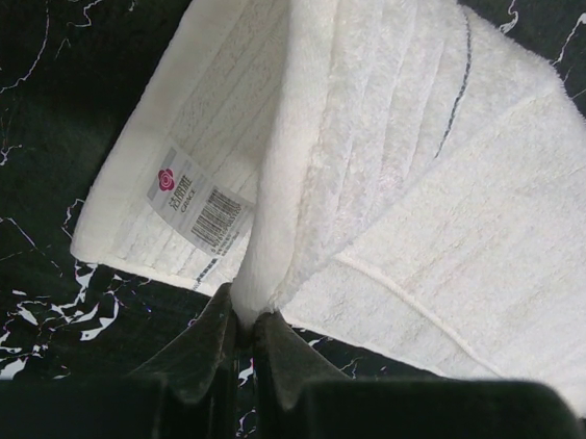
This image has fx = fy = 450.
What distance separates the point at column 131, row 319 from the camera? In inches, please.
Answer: I'd estimate 9.2 in.
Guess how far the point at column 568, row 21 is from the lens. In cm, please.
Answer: 20.4 cm.
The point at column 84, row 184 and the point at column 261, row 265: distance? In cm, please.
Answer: Roughly 9.4 cm.
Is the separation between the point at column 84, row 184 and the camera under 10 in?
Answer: yes
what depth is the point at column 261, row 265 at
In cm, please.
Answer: I'd estimate 13.4 cm.
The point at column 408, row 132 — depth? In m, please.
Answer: Maybe 0.199 m.
